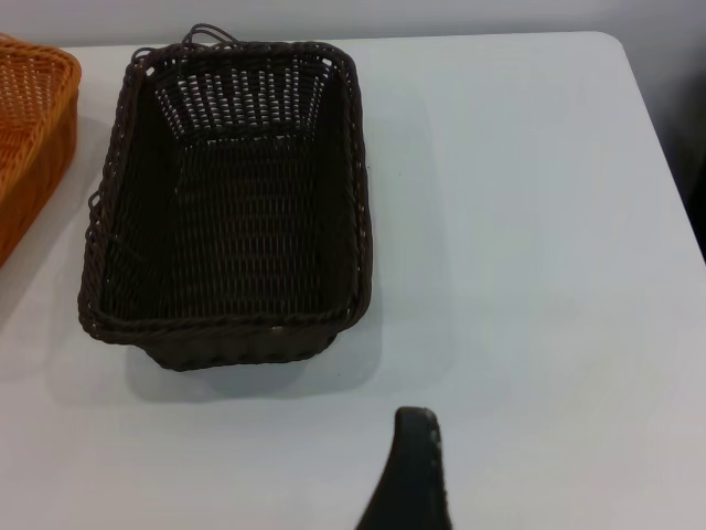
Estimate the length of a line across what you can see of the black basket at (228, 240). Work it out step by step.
Real span ≈ 20.9 cm
Edge pixels: (99, 186), (368, 218)
Apparent span = √((368 − 99)² + (218 − 186)²) = 271 px
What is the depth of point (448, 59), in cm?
73.6
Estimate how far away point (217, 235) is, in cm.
60.6
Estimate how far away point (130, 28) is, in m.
0.776
